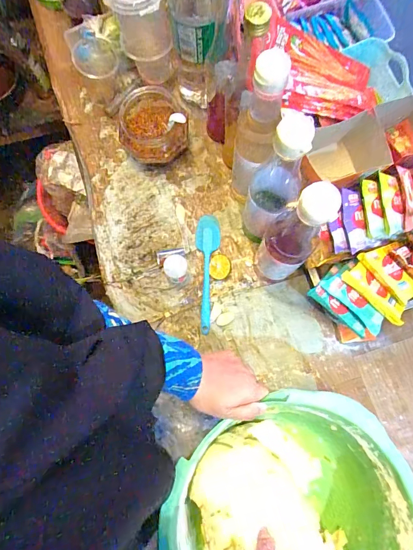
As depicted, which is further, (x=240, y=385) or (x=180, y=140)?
(x=180, y=140)

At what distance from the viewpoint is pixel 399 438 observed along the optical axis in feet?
1.673

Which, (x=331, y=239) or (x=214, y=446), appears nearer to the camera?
(x=214, y=446)

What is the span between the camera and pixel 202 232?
58.8 cm

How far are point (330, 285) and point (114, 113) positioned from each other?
0.465 m

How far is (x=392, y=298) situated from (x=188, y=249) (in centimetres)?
30.8

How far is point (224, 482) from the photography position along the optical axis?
17.12 inches

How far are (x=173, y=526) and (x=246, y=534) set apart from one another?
88mm

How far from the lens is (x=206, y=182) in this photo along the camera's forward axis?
1.986 feet

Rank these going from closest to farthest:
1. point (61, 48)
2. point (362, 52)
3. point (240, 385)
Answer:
point (240, 385)
point (362, 52)
point (61, 48)

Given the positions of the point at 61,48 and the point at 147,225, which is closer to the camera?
the point at 147,225

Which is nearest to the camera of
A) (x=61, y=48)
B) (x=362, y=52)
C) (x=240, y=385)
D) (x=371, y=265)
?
(x=240, y=385)

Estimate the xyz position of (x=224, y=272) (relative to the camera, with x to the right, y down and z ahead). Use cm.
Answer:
(2.8, -0.4, 56.4)

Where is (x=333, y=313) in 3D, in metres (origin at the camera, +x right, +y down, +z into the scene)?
(0.177, 0.054, 0.491)

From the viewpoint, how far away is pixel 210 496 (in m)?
0.426

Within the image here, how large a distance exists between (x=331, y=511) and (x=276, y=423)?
135mm

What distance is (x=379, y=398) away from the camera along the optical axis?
0.528m

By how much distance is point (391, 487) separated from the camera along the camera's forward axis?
0.421m

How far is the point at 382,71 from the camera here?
1.905ft

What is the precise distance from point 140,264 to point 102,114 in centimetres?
28.7

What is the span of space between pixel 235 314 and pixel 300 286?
0.117 m

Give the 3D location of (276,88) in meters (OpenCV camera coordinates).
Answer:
(0.071, -0.189, 0.358)

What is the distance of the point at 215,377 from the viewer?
1.352 feet
